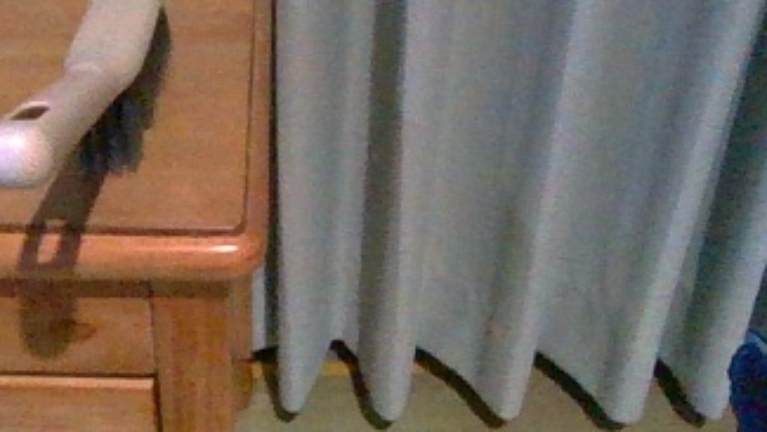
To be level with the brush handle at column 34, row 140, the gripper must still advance 0.200m.
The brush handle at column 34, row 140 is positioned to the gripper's left.
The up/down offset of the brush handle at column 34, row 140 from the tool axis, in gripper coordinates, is 0.085m down.
